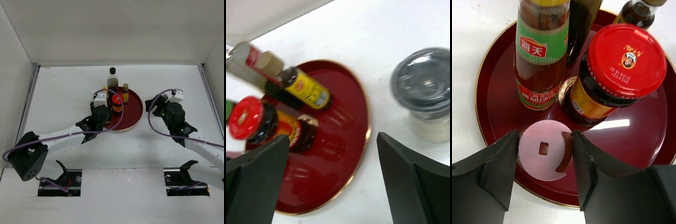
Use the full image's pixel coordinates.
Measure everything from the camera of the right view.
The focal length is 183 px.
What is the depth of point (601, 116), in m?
0.214
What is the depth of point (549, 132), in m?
0.139
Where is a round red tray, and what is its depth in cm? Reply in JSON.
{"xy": [643, 142], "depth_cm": 26.8}
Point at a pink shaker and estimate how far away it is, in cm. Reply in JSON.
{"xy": [543, 150], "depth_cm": 13.7}
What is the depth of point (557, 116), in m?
0.266
